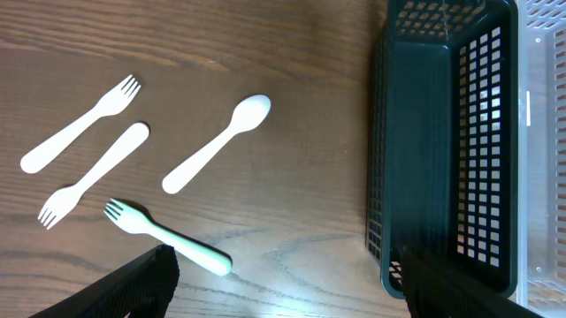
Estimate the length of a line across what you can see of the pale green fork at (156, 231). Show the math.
Physical size ≈ 15.9 cm
Edges: (105, 207), (232, 267)
Apparent size = sqrt((232 - 105)^2 + (267 - 207)^2) = 140 px
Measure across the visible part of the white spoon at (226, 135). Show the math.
Physical size ≈ 15.9 cm
Edges: (169, 193), (266, 96)
Apparent size = sqrt((266 - 169)^2 + (193 - 96)^2) = 137 px
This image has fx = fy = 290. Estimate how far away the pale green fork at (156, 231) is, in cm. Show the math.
Depth = focal length * physical size / apparent size = 290 * 15.9 / 140 = 32.9 cm
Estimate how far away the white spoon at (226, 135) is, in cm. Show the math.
Depth = focal length * physical size / apparent size = 290 * 15.9 / 137 = 33.7 cm
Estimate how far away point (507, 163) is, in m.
0.271
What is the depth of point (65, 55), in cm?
33.2
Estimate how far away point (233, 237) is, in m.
0.334
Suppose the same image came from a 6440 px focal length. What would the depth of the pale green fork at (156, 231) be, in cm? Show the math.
Depth = focal length * physical size / apparent size = 6440 * 15.9 / 140 = 731.4 cm
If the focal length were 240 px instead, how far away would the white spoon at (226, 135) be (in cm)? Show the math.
Depth = focal length * physical size / apparent size = 240 * 15.9 / 137 = 27.9 cm
